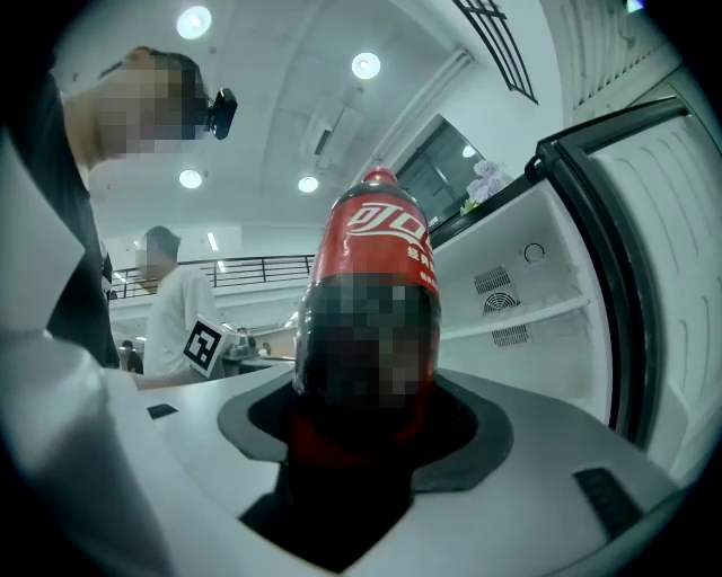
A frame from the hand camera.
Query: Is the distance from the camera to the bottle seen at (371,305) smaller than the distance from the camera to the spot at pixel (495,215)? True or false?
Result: True
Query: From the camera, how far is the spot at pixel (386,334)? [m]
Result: 0.073
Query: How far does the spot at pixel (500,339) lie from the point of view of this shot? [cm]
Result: 35.4
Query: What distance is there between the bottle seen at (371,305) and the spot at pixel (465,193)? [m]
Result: 3.655
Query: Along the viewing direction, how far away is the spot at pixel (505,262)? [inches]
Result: 13.1
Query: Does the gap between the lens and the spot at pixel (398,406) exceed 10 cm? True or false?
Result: False
